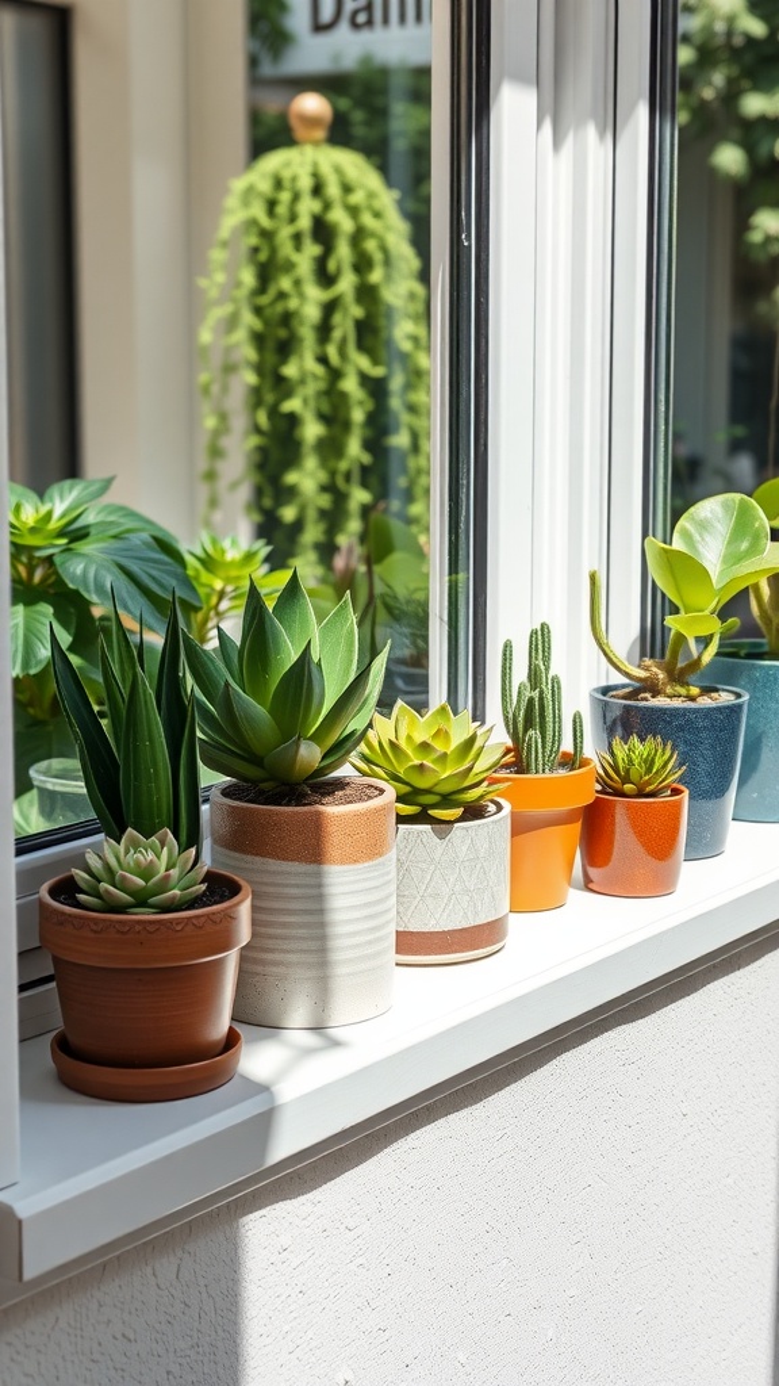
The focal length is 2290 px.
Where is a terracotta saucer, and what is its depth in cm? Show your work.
Location: (146, 1078)
Edges: (58, 1076), (233, 1074)
Size in pixels = sqrt((233 - 58)^2 + (1076 - 1074)^2) = 175 px
True size: about 9.9 cm
Distance = focal length * true size / size in pixels = 2290 * 9.9 / 175 = 129.5 cm
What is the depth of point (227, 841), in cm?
138.5
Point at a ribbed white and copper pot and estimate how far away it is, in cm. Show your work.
Location: (314, 908)
Edges: (304, 806), (325, 1025)
Size in pixels = sqrt((325 - 304)^2 + (1025 - 806)^2) = 220 px
True size: about 13.2 cm
Distance = focal length * true size / size in pixels = 2290 * 13.2 / 220 = 137.4 cm
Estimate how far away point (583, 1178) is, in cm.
162.5
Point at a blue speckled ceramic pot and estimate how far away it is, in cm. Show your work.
Location: (694, 750)
Edges: (624, 684), (732, 811)
Size in pixels = sqrt((732 - 624)^2 + (811 - 684)^2) = 167 px
True size: about 12.9 cm
Distance = focal length * true size / size in pixels = 2290 * 12.9 / 167 = 176.9 cm
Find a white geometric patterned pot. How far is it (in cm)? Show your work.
Location: (453, 885)
Edges: (434, 963), (490, 800)
Size in pixels = sqrt((490 - 434)^2 + (963 - 800)^2) = 172 px
True size: about 11.3 cm
Distance = focal length * true size / size in pixels = 2290 * 11.3 / 172 = 150.4 cm
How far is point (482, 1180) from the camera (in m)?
1.519
